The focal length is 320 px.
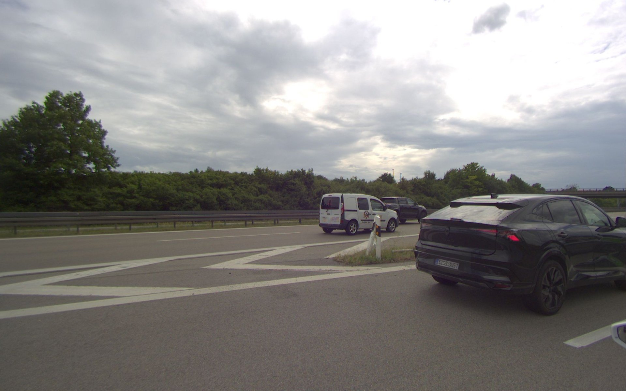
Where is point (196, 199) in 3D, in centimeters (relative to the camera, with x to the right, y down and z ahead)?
(-1308, 14, 3533)

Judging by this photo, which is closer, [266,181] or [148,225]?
[148,225]

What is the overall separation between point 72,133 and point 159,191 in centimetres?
953

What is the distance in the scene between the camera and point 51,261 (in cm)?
706

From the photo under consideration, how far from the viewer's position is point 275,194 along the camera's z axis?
43.3 meters

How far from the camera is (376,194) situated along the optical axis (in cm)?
5790

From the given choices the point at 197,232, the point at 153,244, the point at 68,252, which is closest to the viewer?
the point at 68,252

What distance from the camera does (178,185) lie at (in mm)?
34681

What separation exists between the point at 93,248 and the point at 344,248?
6960 mm

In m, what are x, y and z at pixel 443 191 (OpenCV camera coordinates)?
(28.24, -1.31, 70.98)

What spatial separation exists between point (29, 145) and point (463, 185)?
3100 inches

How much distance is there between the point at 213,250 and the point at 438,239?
6596 mm

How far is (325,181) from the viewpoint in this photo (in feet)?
179

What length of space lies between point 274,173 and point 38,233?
35.8m

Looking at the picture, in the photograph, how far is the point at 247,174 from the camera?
147 feet

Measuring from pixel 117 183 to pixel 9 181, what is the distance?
840 centimetres

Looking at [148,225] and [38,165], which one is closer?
[148,225]

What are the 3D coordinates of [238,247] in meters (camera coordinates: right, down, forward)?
(-2.22, 1.37, 9.27)

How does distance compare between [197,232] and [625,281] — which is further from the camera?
[197,232]

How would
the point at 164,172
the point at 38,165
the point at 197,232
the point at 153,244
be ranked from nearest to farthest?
1. the point at 153,244
2. the point at 197,232
3. the point at 38,165
4. the point at 164,172

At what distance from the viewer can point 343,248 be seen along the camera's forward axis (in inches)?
361

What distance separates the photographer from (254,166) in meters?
47.1

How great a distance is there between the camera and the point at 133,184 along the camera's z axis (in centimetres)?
3209
